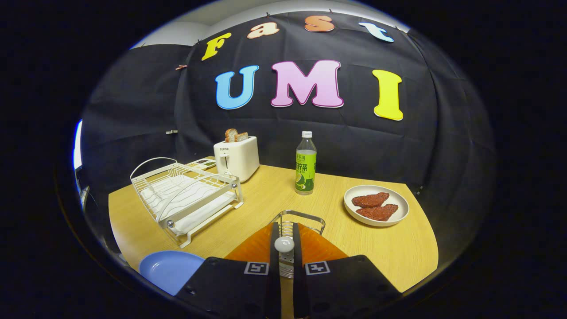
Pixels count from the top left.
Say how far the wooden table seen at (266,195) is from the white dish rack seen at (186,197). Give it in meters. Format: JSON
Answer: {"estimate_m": 0.263}
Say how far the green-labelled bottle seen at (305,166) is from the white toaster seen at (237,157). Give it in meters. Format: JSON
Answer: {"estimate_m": 0.238}
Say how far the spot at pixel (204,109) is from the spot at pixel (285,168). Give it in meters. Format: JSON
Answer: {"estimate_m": 0.713}
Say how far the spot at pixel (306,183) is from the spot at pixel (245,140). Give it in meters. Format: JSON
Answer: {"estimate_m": 0.305}
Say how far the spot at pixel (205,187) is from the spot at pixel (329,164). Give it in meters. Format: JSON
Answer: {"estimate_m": 0.552}
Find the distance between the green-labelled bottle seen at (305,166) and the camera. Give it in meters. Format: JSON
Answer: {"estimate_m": 0.416}
